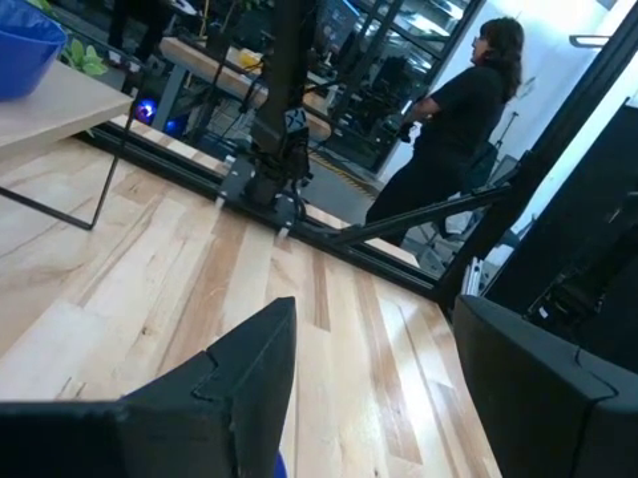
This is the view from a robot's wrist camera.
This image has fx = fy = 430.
What's the left-right separation from the fingertips to the blue bowl @ [5, 55] in cm? Roughly is fine.
left by 21
How far ahead of the fingertips is the blue bowl @ [5, 55], measured along the gripper's pointing direction in cm? Roughly is fine. Just the number.
17
